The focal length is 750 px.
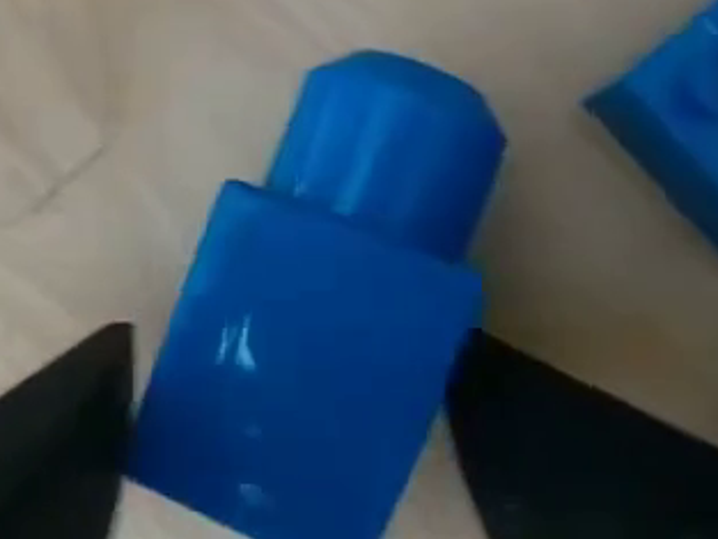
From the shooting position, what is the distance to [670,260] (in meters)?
0.111

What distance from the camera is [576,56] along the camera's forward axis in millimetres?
109

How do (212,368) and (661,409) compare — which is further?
(661,409)

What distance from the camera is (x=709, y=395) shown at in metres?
0.113

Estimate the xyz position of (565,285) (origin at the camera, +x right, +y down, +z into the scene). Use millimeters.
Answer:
(29, 2, 112)

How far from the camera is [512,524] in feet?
0.306

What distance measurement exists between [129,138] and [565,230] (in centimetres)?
6.7

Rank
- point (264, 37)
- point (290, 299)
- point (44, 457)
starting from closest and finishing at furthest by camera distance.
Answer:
point (44, 457)
point (290, 299)
point (264, 37)

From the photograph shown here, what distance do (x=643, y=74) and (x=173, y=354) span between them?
65 mm

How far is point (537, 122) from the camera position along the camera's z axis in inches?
4.35

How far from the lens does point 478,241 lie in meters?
0.113

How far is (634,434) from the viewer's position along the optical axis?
7.6 centimetres

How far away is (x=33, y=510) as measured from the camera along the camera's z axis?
0.058 metres

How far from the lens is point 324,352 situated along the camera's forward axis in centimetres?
8.4

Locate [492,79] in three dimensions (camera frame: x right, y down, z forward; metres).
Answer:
(0.019, -0.028, 0.110)

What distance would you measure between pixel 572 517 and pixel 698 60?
53 mm

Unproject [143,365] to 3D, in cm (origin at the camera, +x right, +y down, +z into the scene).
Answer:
(-3.5, 1.6, 11.6)

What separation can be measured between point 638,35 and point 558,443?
0.195ft

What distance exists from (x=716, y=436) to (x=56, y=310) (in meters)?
0.100

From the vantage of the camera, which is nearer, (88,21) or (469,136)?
(469,136)

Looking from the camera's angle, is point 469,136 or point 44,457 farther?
point 469,136

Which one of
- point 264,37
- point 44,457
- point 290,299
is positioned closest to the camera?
point 44,457
